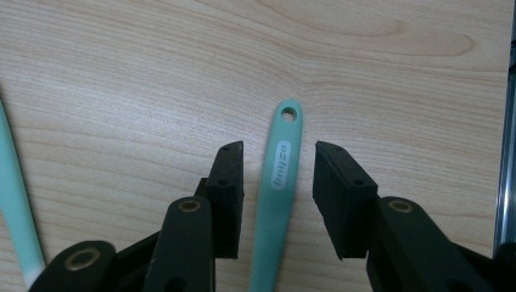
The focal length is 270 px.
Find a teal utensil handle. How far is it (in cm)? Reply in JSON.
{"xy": [276, 191], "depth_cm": 13.0}
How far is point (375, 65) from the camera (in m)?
0.146
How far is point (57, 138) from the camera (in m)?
0.137
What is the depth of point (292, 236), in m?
0.133
